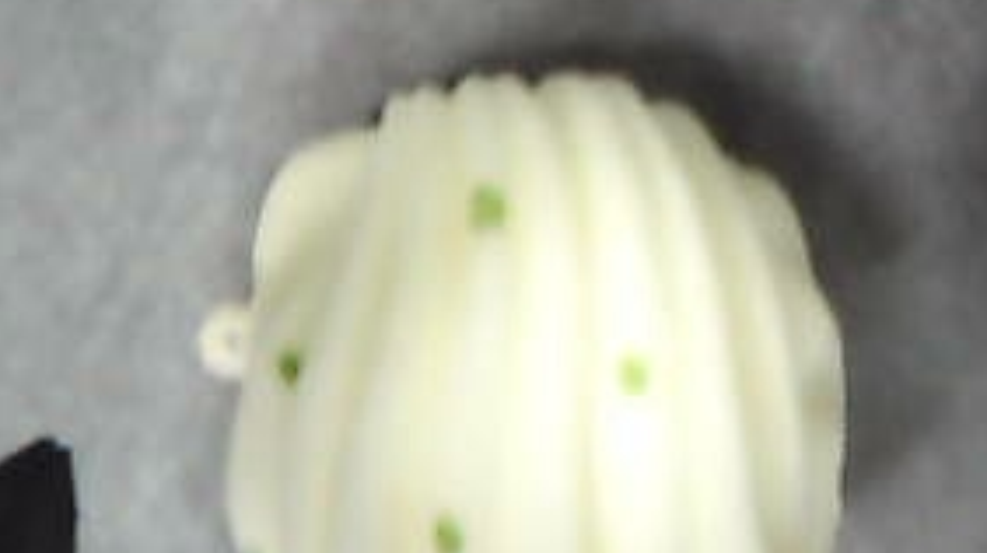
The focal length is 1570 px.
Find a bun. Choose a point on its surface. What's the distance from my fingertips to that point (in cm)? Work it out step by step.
Where the fingertips would meet: pixel (562, 489), depth ≈ 12.3 cm
Bun: pixel (544, 449), depth ≈ 12.0 cm
Forward = object depth - fingertip depth = 12.0 - 12.3 = -0.3 cm
Right of the fingertips ≈ -0.1 cm
Down from the fingertips ≈ -0.4 cm
Distance = √(forward² + right² + down²) = √((-0.3)² + (-0.1)² + (-0.4)²) = 0.5 cm
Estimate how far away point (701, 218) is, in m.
0.12
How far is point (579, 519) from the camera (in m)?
0.12
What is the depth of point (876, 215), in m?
0.14
